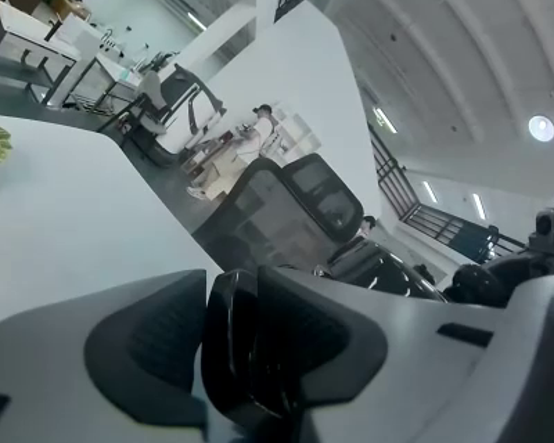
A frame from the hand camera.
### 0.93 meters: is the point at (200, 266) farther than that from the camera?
No

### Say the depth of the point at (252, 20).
~2.21 meters

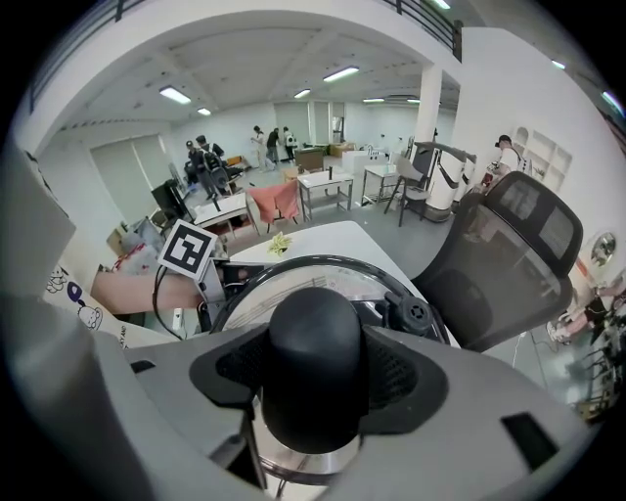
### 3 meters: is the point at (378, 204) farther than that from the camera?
No

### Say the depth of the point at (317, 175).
~1.98 meters

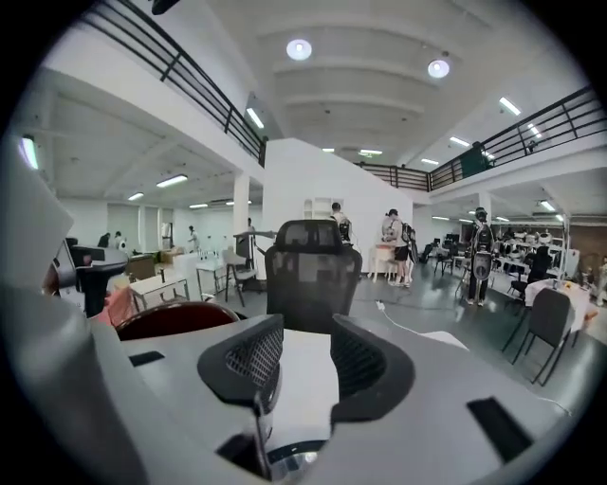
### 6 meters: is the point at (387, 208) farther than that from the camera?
No

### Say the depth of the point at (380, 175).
~4.73 meters

